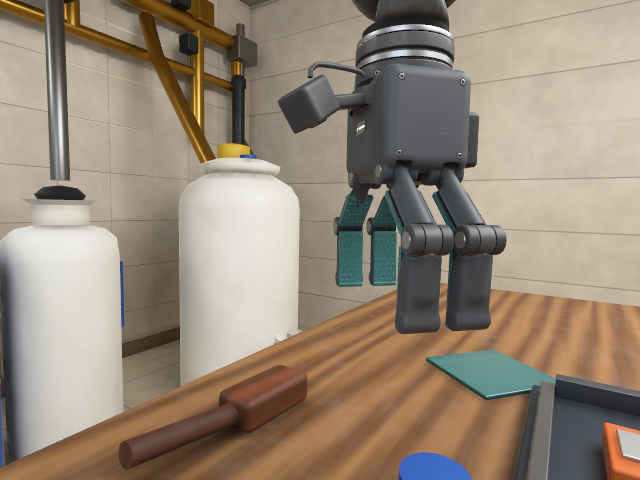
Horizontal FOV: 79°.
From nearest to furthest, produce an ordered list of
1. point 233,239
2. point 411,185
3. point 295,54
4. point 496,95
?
1. point 411,185
2. point 233,239
3. point 496,95
4. point 295,54

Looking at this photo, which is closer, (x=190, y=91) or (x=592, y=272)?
(x=592, y=272)

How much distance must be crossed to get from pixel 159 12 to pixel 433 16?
2846 millimetres

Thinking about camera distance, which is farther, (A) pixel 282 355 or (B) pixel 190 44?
(B) pixel 190 44

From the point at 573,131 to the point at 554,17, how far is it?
0.654 meters

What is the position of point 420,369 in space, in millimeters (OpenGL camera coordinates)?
(146, -188, -565)

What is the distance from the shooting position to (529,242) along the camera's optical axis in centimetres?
232.9

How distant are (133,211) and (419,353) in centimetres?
242.5

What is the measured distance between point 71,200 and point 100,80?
1.206m

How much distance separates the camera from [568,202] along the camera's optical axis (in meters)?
2.212

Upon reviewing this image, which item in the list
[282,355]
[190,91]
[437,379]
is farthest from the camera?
[190,91]

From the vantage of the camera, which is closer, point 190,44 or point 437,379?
point 437,379

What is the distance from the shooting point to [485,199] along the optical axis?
2445 mm

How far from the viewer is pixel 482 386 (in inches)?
19.73

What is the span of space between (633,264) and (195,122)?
2.502 metres

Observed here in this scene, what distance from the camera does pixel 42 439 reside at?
1475 mm

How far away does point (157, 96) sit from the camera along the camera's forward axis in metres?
2.673

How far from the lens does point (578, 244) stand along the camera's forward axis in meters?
2.198

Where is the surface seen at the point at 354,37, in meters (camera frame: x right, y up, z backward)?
(0.253, 1.484, -2.856)

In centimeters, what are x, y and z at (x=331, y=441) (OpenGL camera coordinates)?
(1.1, -20.0, -38.7)

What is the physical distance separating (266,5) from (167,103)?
4.249ft

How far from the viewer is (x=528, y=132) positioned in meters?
2.297

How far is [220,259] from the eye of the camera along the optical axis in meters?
1.888
